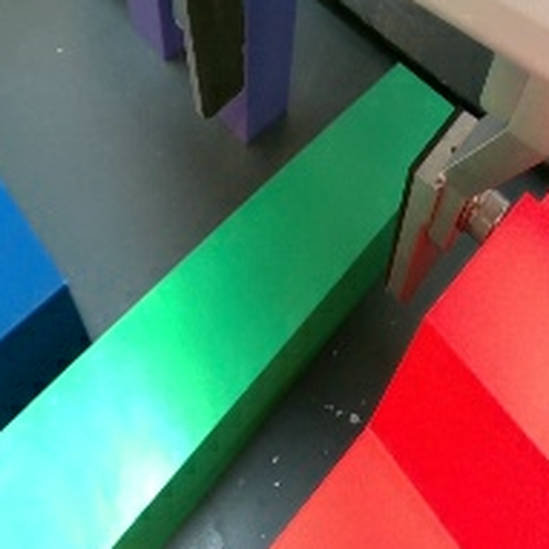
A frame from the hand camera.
Point <99, 418> and point <171, 113>: which of them is farther from the lens?
point <171, 113>
Report the depth value at point <487, 280>. Use cm.
6.8
Measure how far point <38, 136> and the purple block at <254, 30> are from each other. Use cm.
10.9
Figure out whether point <297, 214> or the purple block at <254, 30> is nearer the camera.
point <297, 214>
what depth is point <268, 490> at
Use cm.
15.0
